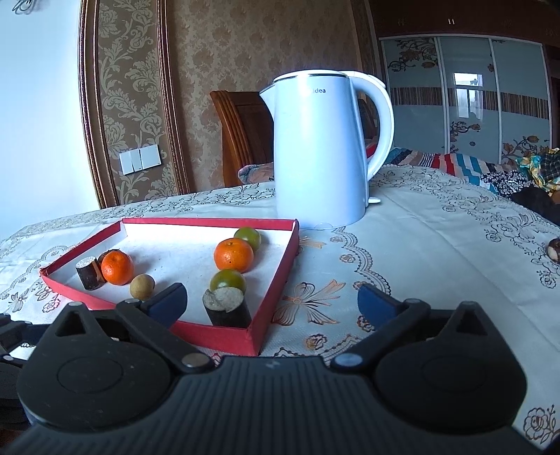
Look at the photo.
Input: Which one is closer up, the surface at 92,292 or the surface at 149,126?
Output: the surface at 92,292
Input: How far away does the surface at 428,27 sit from the point where this was shot (millimetres)? A rough figure will do.
Output: approximately 2161 mm
Input: Is the gap between the camera and the surface at 321,20 smaller than 700 mm? (Y/N)
Output: N
Input: I'd like to know which is nearer the camera: the surface at 109,243 or the surface at 84,216.
Output: the surface at 109,243
Input: the depth at the surface at 149,201 (millimetres)? A rough figure will do.
Output: approximately 637 mm
